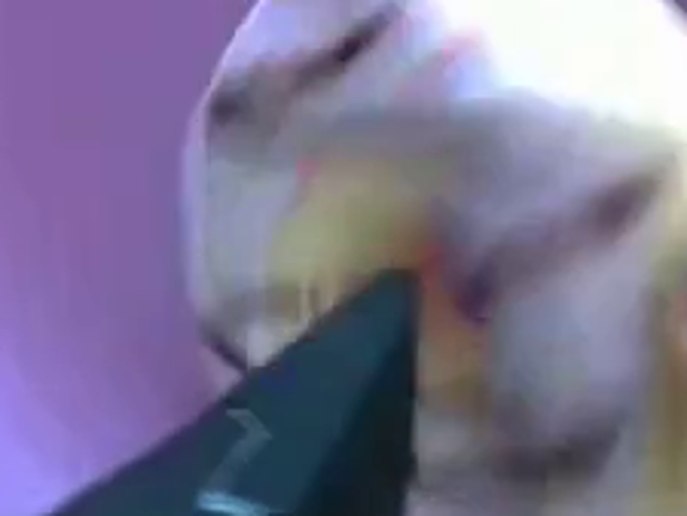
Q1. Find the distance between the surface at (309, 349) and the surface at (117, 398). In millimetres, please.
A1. From the surface at (309, 349) to the surface at (117, 398) it is 92 mm.

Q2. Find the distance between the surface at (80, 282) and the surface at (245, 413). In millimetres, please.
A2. From the surface at (80, 282) to the surface at (245, 413) it is 104 mm.

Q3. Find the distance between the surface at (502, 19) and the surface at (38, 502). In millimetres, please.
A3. From the surface at (502, 19) to the surface at (38, 502) it is 110 mm.

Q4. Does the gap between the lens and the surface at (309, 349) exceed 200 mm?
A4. No

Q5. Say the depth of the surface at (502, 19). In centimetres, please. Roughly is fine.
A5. The camera is separated from the surface at (502, 19) by 10 cm.

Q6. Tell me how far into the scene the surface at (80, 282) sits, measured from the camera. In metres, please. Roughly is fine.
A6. Looking through the camera, the surface at (80, 282) is about 0.17 m away.

